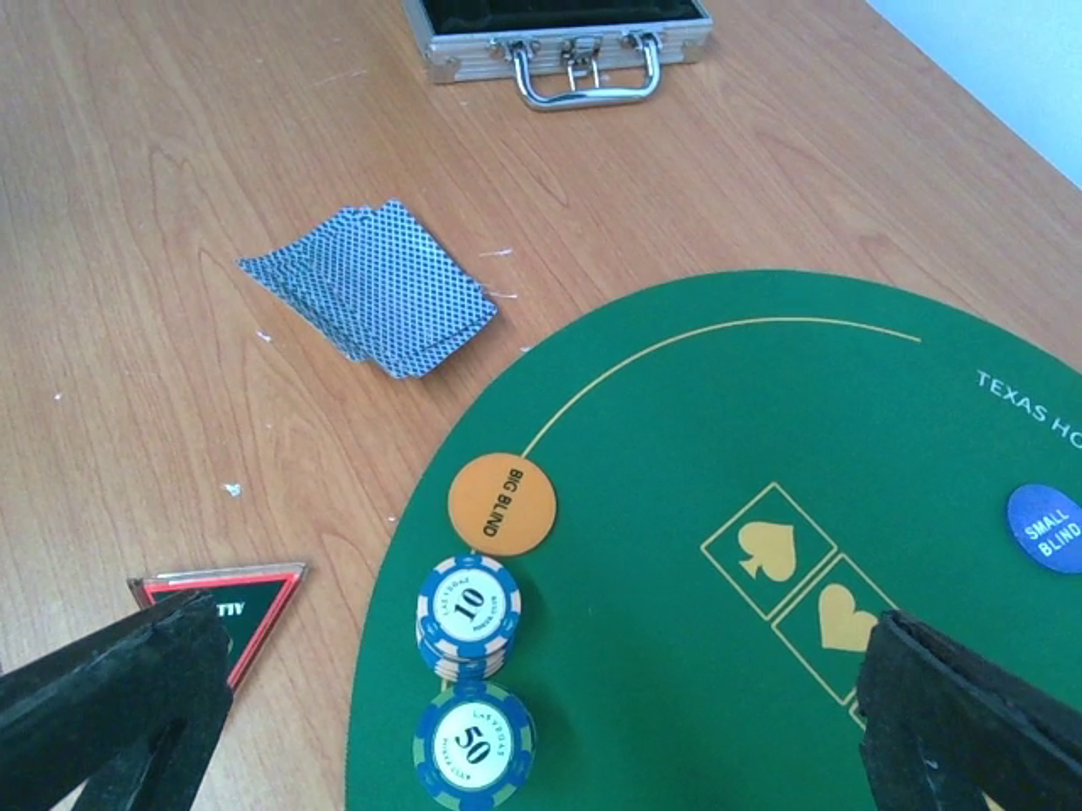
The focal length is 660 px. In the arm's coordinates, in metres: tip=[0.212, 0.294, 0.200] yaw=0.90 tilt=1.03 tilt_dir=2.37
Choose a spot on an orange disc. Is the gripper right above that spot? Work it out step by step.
Orange disc: pixel (501, 499)
Spot straight below the gripper: (480, 721)
Offset right in the picture ≈ 0.007 m
Offset up in the picture ≈ 0.095 m
Picture right, in the arm's axes = (cos(yaw), sin(yaw)) = (cos(0.90), sin(0.90)) = (0.622, 0.783)
Picture up, in the arm's axes = (-sin(yaw), cos(yaw)) = (-0.783, 0.622)
Move = offset right × picture right + offset up × picture up = 0.007 × (0.622, 0.783) + 0.095 × (-0.783, 0.622) = (-0.070, 0.065) m
New position = tip + move = (0.212, 0.294) + (-0.070, 0.065) = (0.142, 0.359) m
Distance to move = √((-0.070)² + 0.065²) = 0.096 m
Lined up (within 0.02 m)? 0.096 ≥ 0.02, so no
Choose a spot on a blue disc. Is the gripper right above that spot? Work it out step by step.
Blue disc: pixel (1042, 516)
Spot straight below the gripper: (480, 721)
Offset right in the picture ≈ 0.285 m
Offset up in the picture ≈ 0.101 m
Picture right, in the arm's axes = (cos(yaw), sin(yaw)) = (cos(0.90), sin(0.90)) = (0.622, 0.783)
Picture up, in the arm's axes = (-sin(yaw), cos(yaw)) = (-0.783, 0.622)
Move = offset right × picture right + offset up × picture up = 0.285 × (0.622, 0.783) + 0.101 × (-0.783, 0.622) = (0.098, 0.286) m
New position = tip + move = (0.212, 0.294) + (0.098, 0.286) = (0.310, 0.580) m
Distance to move = √(0.098² + 0.286²) = 0.302 m
Lined up (within 0.02 m)? 0.302 ≥ 0.02, so no
